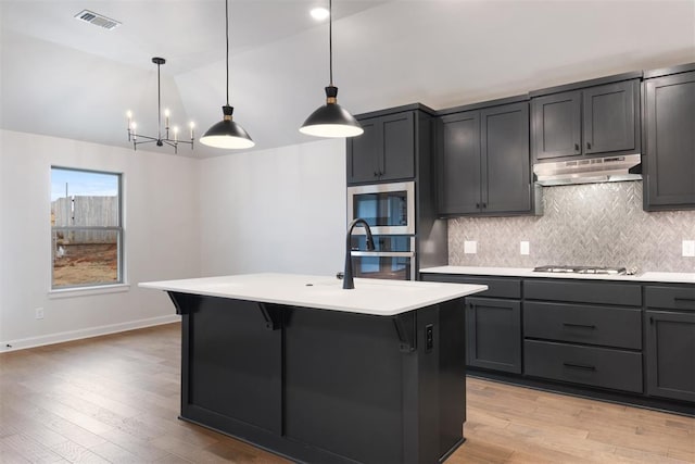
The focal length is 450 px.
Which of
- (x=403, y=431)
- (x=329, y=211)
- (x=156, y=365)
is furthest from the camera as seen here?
(x=329, y=211)

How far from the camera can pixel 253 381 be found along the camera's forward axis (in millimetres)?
2662

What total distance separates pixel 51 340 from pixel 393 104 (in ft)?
15.4

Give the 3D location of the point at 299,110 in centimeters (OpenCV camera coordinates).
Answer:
(-55, -139, 518)

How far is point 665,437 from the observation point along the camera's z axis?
8.85ft

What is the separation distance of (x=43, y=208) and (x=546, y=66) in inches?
215

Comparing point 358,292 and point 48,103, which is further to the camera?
point 48,103

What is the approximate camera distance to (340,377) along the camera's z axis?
7.65ft

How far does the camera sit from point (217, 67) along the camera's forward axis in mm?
4793

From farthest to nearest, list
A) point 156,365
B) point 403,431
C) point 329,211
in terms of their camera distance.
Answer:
point 329,211, point 156,365, point 403,431

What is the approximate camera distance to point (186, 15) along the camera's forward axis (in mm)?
3617

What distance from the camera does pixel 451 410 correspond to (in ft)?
8.08

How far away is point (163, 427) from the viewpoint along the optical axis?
114 inches

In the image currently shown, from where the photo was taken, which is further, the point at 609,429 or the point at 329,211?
the point at 329,211

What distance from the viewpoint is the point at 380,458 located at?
2174mm

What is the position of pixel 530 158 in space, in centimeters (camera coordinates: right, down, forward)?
(155, -62, 384)

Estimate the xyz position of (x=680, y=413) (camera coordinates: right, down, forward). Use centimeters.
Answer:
(223, 121, 304)

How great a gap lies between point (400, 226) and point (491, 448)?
6.86 feet

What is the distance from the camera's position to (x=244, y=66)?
4.70m

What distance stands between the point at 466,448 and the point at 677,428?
4.58 feet

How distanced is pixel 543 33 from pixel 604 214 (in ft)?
5.12

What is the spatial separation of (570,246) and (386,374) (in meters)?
2.58

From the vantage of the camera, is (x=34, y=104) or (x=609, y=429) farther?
(x=34, y=104)
